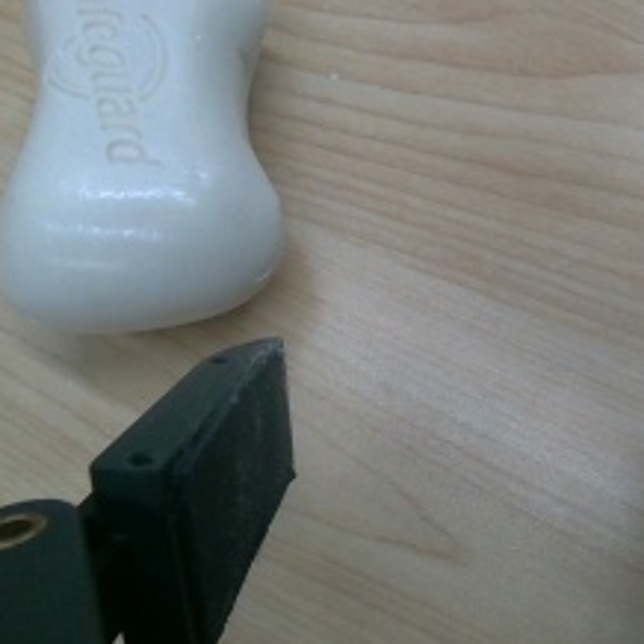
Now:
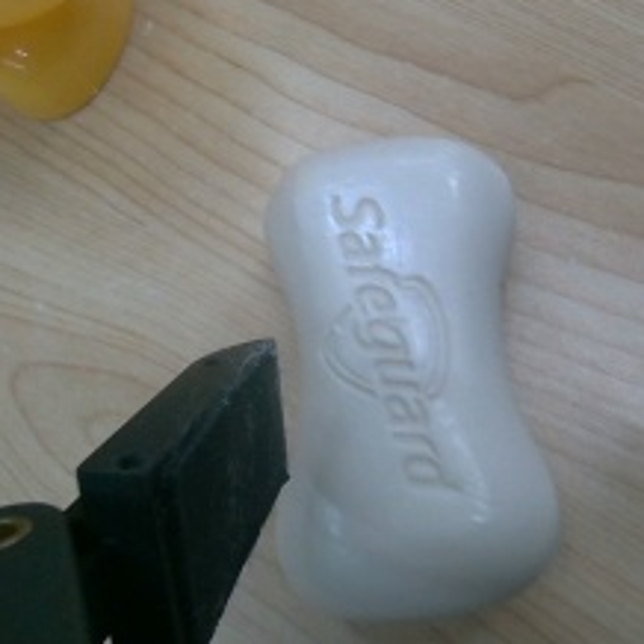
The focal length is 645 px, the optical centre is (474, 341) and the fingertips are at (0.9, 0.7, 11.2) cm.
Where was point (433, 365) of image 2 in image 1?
[147, 76]
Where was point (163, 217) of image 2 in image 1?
out of view
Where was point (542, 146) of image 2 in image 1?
out of view
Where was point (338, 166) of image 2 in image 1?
out of view
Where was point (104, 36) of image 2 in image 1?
out of view
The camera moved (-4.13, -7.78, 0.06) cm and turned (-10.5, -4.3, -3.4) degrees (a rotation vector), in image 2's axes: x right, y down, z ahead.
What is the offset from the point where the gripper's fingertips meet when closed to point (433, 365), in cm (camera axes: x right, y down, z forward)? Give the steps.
Match in image 1: (147, 76)
Lens distortion: small
Without the rotation = (147, 76) rotated by (10.5, 4.3, 3.4) degrees = (197, -82)
Disparity in y = -82 − 365 = -447 px
Pixels from centre = -82 − 341 = -423 px
Depth = (focal length × move down − pixels from centre × move ahead) / disparity = (645 × (-7.78) − (-423) × 0.06) / (-447) = (-5018.1 − (-25.38)) / (-447) = -4992.72 / (-447) = 11.2 cm
Right of the camera = (x − centre x) × depth / focal length = (433 − 474) × 11.2 / 645 = -0.7 cm
Down from the camera = (y − centre y) × depth / focal length = (365 − 341) × 11.2 / 645 = 0.4 cm
Offset = (right, down, depth) − fingertips = (-0.7, 0.4, 11.2) − (0.9, 0.7, 11.2) = (-1.6, -0.3, 0.0) cm
If I closed now, would that point be between the fingertips? yes
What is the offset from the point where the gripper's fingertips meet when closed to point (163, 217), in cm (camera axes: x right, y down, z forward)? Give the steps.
Match in image 1: out of view, so can't triangulate
Depth ≈ 15.3 cm
Right of the camera = (x − centre x) × depth / focal length = (163 − 474) × 15.3 / 645 = -7.4 cm
Down from the camera = (y − centre y) × depth / focal length = (217 − 341) × 15.3 / 645 = -2.9 cm
Offset = (right, down, depth) − fingertips = (-7.4, -2.9, 15.3) − (0.9, 0.7, 11.2) = (-8.3, -3.6, 4.1) cm
If I closed now, would that point be between the fingertips? no
